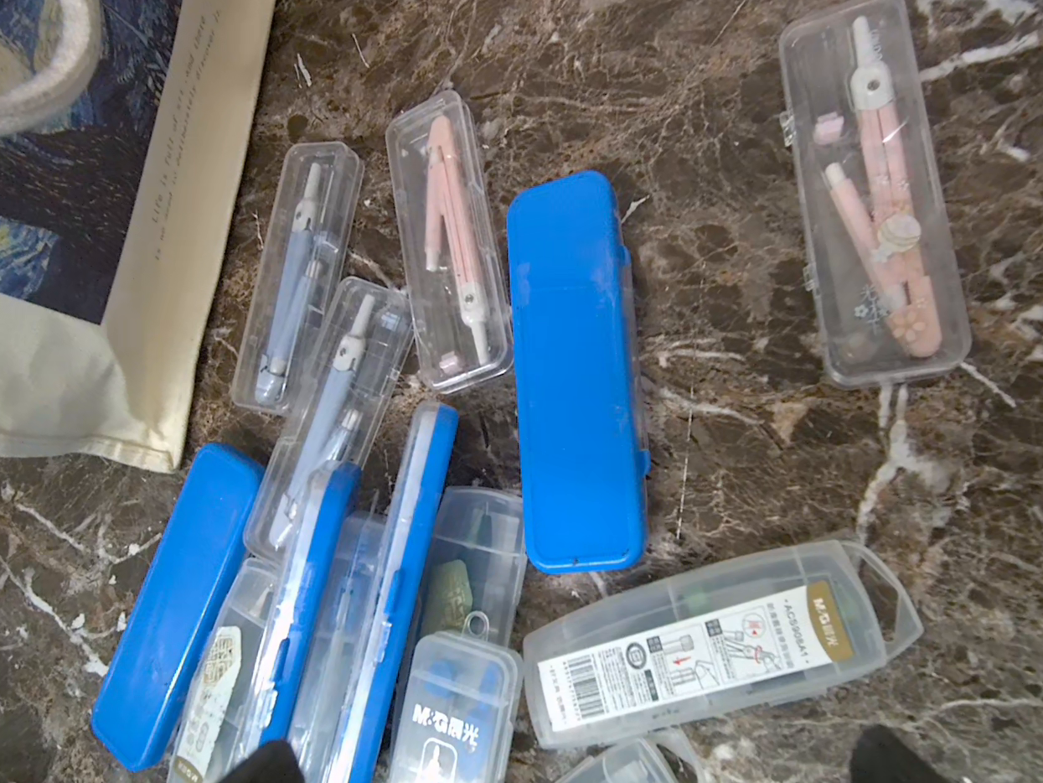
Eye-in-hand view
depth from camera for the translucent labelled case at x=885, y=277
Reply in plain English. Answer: It's roughly 19.8 centimetres from the lens.
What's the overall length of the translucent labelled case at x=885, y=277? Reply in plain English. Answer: 14.2 centimetres or so.
